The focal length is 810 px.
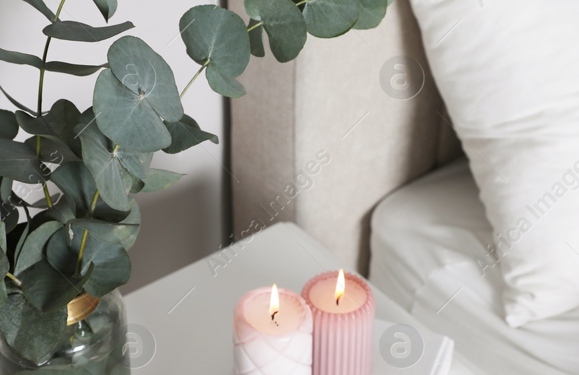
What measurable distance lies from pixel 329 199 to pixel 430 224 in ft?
0.44

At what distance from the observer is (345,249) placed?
1.09 m

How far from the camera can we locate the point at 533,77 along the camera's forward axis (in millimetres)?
886

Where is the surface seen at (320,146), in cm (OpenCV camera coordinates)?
(4, -5, 98)

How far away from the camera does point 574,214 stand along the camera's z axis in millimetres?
887

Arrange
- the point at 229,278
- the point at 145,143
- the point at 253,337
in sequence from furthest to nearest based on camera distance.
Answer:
the point at 229,278 > the point at 253,337 > the point at 145,143

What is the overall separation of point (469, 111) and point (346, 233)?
25 centimetres

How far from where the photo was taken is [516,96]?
2.94 feet

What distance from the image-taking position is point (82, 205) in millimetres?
557

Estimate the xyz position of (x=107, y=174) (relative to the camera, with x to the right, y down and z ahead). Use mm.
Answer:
(-115, -8, 505)

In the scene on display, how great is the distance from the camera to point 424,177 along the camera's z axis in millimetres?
1131

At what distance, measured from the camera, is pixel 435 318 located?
991 millimetres

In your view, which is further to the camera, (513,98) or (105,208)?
(513,98)

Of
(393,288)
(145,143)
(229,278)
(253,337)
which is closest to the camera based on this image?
(145,143)

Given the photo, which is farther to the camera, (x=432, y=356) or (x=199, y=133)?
(x=432, y=356)

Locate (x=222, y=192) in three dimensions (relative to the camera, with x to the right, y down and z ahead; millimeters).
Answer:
(-93, 7, 1111)

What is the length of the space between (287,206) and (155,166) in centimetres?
17

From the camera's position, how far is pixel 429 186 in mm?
1104

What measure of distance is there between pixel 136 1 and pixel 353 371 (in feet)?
1.56

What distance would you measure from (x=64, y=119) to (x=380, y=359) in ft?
1.18

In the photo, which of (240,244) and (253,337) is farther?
(240,244)

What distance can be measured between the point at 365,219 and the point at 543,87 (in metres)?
0.32

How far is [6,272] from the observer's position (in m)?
0.48
